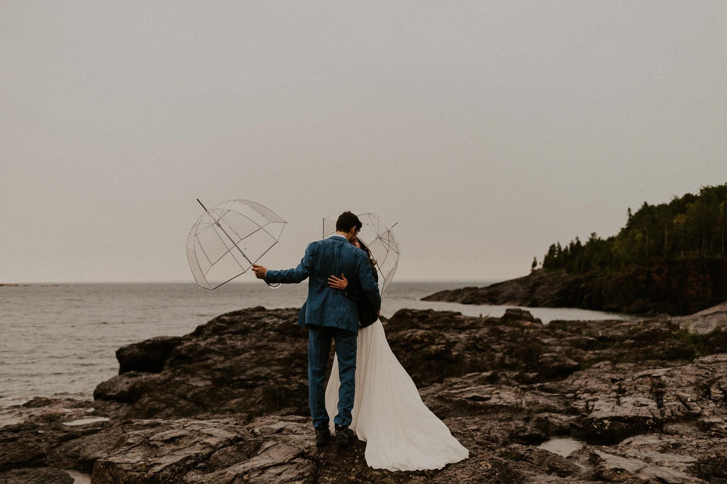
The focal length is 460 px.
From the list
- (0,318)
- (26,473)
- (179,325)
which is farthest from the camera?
(0,318)

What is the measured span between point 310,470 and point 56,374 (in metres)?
23.1

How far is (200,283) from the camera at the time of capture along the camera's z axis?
540cm

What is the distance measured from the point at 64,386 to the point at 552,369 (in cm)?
1945

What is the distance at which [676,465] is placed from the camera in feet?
18.3

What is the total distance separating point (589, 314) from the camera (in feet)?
193

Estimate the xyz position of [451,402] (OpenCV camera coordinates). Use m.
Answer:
(1.91, 3.50, 10.07)

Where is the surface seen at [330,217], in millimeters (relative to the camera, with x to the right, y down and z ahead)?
(-439, -319, 6098)

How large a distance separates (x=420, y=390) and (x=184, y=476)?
7.93 metres

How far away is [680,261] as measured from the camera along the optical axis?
2340 inches

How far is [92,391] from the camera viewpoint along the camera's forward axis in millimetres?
18609

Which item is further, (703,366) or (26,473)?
(703,366)

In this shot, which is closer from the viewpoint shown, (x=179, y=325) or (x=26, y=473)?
(x=26, y=473)

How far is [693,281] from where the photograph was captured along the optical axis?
5725 centimetres

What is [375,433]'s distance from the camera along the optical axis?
17.1 feet

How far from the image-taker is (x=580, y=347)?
17.9 metres

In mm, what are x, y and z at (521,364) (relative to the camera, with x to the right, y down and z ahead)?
(4760, 3705, 13906)

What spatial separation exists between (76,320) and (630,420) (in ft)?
195

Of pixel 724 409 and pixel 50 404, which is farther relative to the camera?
pixel 50 404

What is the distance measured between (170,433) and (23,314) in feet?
247

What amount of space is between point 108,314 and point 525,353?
2507 inches

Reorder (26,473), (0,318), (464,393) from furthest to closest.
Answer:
(0,318), (464,393), (26,473)

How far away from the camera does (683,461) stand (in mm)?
5715
